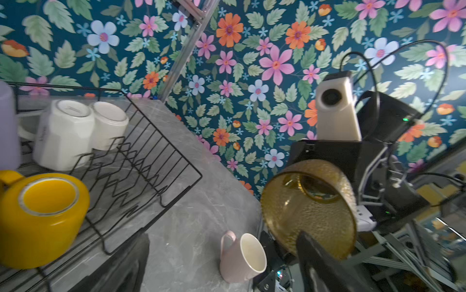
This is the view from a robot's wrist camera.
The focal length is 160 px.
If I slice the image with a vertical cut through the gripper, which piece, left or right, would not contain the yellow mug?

right

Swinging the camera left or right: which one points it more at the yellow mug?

left

